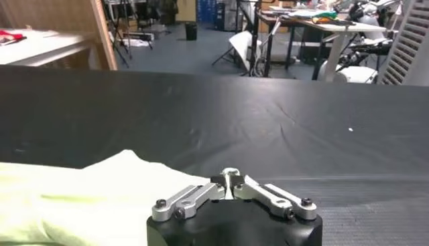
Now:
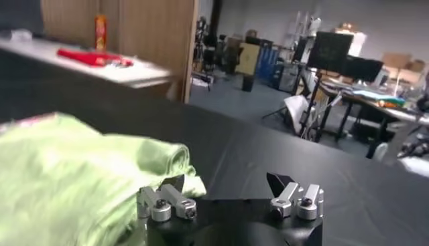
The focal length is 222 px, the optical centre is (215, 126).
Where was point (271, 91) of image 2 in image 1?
[217, 34]
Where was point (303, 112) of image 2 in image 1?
[248, 48]
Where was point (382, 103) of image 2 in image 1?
[315, 19]
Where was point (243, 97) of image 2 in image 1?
[190, 48]
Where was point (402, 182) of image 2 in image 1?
[323, 95]
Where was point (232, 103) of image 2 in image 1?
[178, 57]
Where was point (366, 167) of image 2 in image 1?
[288, 89]
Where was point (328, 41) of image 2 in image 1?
out of view
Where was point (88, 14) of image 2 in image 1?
out of view
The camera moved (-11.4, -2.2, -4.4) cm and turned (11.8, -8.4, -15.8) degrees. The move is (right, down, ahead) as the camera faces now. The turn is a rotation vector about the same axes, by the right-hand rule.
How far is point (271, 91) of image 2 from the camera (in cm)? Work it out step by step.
Same point in image 1: (217, 34)
Lens distortion: small
With the camera's turn undone = (217, 34) rotated by (-11.8, 8.4, 15.8) degrees = (266, 90)
Parallax in x = 266 - 271 = -5 px, too small to triangulate
Estimated depth ≈ 532.4 cm
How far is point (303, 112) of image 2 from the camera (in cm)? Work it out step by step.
Same point in image 1: (248, 48)
Lens distortion: small
With the camera's turn undone = (248, 48) rotated by (-11.8, 8.4, 15.8) degrees = (294, 110)
Parallax in x = 294 - 303 = -9 px, too small to triangulate
Estimated depth ≈ 320.1 cm
